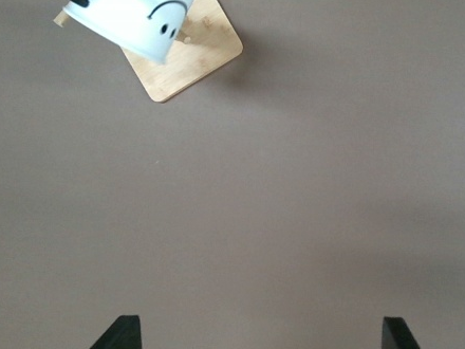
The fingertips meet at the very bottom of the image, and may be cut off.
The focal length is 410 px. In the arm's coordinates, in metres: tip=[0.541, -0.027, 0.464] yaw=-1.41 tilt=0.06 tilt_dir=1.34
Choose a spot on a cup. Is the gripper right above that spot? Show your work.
Cup: at (140, 16)
Going straight down, the gripper lands at: (297, 204)
Offset right in the image ~ -0.119 m
Offset up in the image ~ 0.192 m
Image right, in the arm's axes = (cos(yaw), sin(yaw)) = (cos(-1.41), sin(-1.41)) = (0.160, -0.987)
Image up, in the arm's axes = (-sin(yaw), cos(yaw)) = (0.987, 0.160)
Move = offset right * image right + offset up * image up = -0.119 * (0.160, -0.987) + 0.192 * (0.987, 0.160) = (0.170, 0.148) m
Goal = tip + move = (0.541, -0.027) + (0.170, 0.148) = (0.711, 0.121) m
Distance to move = sqrt(0.170**2 + 0.148**2) = 0.225 m
Lined up (within 0.02 m)? 0.225 >= 0.02, so no
